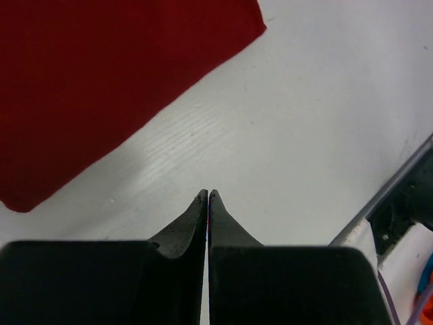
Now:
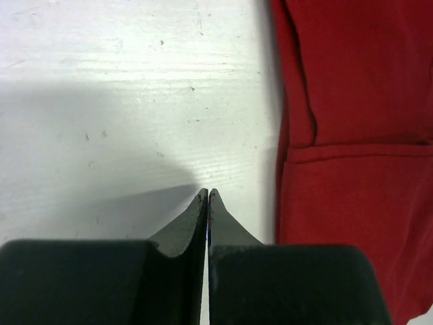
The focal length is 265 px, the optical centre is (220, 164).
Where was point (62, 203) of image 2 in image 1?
out of view
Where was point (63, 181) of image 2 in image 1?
out of view
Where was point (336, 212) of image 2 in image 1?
[89, 101]
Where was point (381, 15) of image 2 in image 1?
out of view
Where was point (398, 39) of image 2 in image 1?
out of view
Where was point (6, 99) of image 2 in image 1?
out of view
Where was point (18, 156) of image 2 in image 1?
out of view
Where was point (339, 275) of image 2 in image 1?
on the gripper
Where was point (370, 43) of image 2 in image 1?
out of view
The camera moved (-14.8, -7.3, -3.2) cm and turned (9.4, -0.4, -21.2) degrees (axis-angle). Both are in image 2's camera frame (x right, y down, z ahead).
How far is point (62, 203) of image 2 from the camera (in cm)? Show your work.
Same point in image 1: out of view, so can't triangulate
Depth ≈ 12.6 cm
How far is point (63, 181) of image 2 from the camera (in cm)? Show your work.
Same point in image 1: out of view, so can't triangulate
Depth ≈ 12.4 cm
